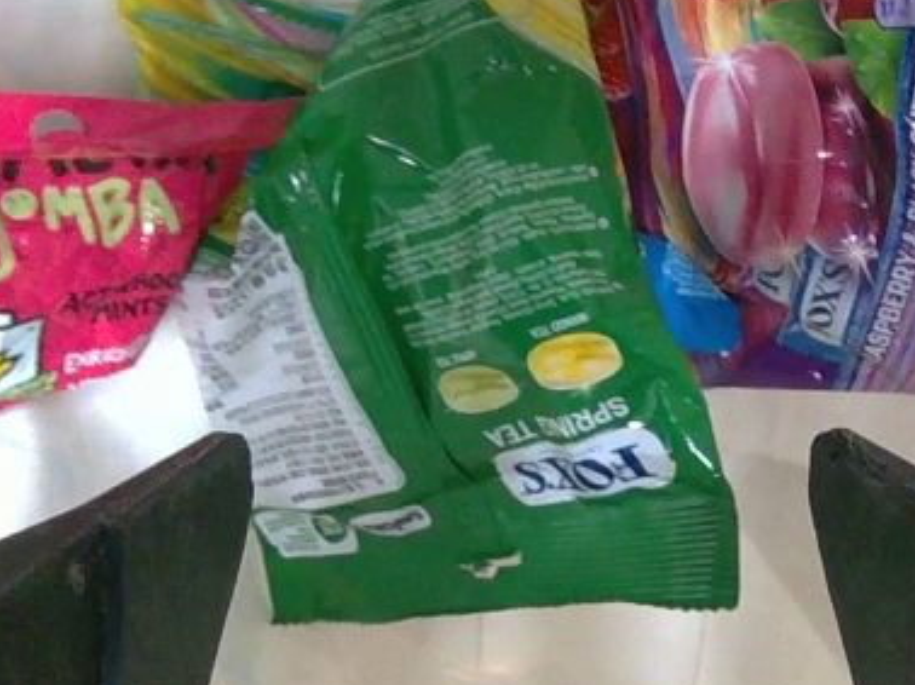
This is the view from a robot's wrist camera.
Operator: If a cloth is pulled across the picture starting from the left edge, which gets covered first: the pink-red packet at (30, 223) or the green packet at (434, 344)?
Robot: The pink-red packet
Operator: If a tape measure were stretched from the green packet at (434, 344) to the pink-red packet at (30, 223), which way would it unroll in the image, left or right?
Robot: Left
